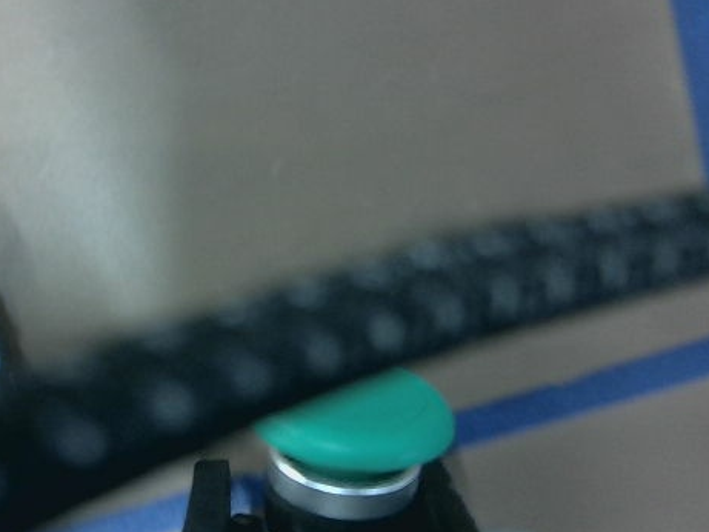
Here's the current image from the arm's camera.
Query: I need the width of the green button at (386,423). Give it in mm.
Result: 17 mm
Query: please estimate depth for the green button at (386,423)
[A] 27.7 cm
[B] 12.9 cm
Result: B
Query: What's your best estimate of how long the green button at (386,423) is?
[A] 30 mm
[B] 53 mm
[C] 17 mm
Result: A
